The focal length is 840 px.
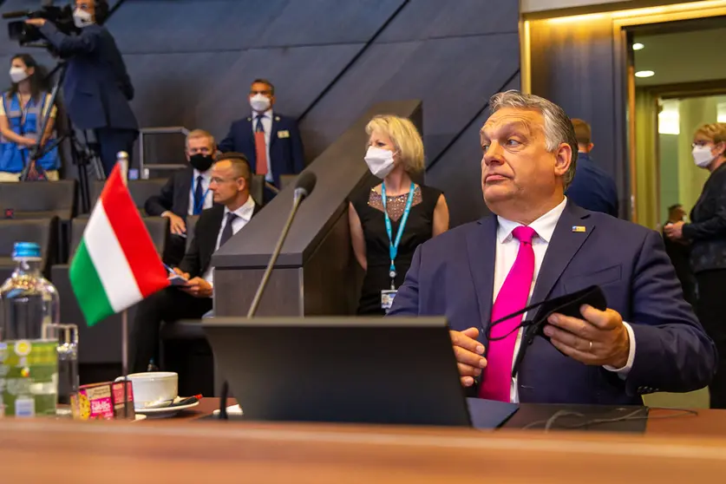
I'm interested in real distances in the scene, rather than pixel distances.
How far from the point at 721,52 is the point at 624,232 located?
6279 mm

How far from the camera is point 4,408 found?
4.33 ft

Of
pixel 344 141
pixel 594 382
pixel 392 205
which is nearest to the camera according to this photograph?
pixel 594 382

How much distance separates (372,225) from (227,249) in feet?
2.24

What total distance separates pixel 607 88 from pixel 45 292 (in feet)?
18.7

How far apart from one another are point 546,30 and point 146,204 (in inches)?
135

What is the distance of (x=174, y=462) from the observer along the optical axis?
0.63 meters

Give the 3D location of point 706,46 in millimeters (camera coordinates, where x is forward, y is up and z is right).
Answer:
(7164, 1666, 2926)

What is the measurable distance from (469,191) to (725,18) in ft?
7.39

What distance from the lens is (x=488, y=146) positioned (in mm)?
2037

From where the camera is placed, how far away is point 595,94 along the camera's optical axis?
654cm

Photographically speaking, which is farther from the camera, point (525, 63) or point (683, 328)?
point (525, 63)

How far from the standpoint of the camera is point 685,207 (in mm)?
8500

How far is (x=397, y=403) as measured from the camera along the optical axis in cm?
107

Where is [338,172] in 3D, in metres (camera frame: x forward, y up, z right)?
(4.14, 0.34, -0.12)

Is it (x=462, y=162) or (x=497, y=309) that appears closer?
(x=497, y=309)

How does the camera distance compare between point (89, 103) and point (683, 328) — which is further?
point (89, 103)

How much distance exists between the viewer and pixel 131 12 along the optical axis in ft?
25.9

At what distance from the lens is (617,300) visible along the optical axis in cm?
179

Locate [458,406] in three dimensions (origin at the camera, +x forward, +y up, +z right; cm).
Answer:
(106, -21, 12)

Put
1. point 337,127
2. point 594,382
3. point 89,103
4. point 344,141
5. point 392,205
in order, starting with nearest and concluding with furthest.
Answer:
point 594,382, point 392,205, point 344,141, point 89,103, point 337,127

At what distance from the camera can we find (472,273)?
1.89 metres

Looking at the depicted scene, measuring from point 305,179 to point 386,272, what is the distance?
189 centimetres
